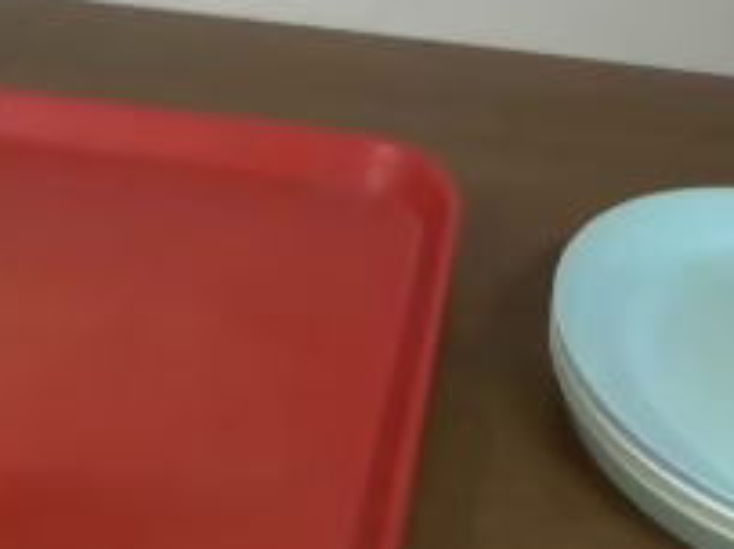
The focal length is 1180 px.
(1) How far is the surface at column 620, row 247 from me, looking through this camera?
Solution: Approx. 16.4 inches.
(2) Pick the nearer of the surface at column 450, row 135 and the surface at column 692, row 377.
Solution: The surface at column 692, row 377.
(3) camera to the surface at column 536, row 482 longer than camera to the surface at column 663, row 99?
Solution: Nope.
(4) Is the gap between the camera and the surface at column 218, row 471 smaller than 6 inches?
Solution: Nope.
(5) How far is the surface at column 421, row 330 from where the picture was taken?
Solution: Approx. 15.7 inches.
